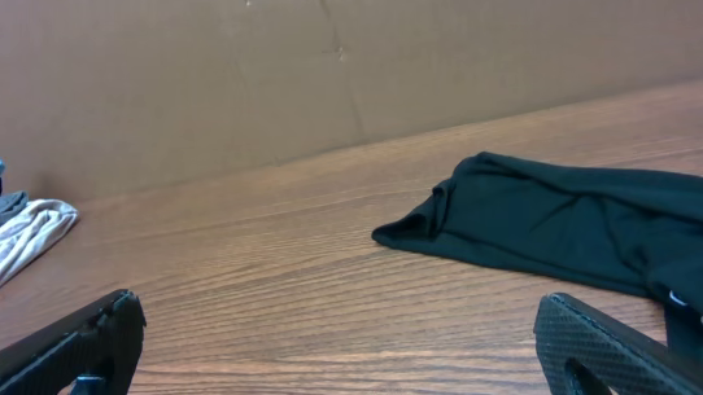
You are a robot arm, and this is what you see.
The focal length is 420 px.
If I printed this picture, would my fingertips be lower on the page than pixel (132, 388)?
No
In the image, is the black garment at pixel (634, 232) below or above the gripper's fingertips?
Above
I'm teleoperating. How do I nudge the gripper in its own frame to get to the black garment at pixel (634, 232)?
Right: 219mm, then down: 106mm, then forward: 189mm
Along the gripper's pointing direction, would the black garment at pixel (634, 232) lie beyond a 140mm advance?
Yes
